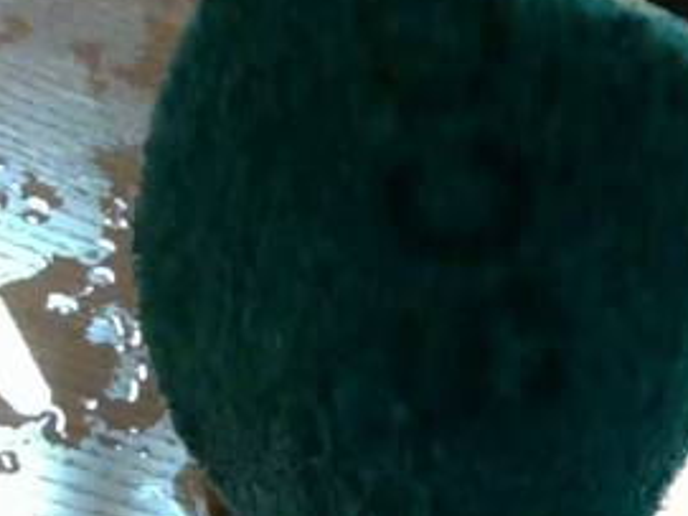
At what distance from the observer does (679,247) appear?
62mm

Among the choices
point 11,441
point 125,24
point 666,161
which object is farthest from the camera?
point 11,441

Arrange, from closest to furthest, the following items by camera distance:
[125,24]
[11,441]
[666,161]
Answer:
1. [666,161]
2. [125,24]
3. [11,441]

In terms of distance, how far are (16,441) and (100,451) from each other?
2.5cm

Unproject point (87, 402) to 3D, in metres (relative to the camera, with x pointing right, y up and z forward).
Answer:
(-0.078, -0.045, 0.266)

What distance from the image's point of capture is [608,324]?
2.45 inches

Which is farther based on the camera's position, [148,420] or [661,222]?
[148,420]

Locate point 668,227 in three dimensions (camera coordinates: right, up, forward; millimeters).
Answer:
(25, 2, 62)

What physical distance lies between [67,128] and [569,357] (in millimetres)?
205

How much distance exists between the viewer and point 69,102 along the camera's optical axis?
238mm

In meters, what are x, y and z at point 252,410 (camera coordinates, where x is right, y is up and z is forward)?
(-0.008, -0.013, 0.071)

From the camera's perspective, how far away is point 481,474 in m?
0.064

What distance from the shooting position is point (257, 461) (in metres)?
0.071

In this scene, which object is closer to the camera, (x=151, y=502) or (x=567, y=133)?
(x=567, y=133)

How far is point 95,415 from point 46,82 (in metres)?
0.102

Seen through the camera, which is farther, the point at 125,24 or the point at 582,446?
the point at 125,24

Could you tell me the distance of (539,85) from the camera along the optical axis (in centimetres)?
6.1

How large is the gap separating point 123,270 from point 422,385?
20.4 cm

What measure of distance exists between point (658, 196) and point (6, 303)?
8.91 inches

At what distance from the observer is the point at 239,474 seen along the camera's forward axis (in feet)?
0.238

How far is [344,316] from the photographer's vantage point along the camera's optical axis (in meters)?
0.067

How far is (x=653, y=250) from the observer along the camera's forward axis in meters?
0.062

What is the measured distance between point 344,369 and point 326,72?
2.4 cm
